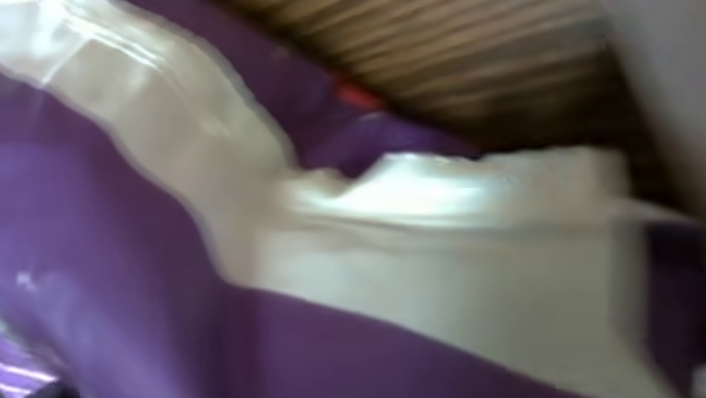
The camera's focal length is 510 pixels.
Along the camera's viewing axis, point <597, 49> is seven centimetres out.
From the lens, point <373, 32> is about nine centimetres away.
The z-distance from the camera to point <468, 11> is eight centimetres.
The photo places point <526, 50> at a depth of seven centimetres.
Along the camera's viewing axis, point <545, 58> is seven centimetres out.
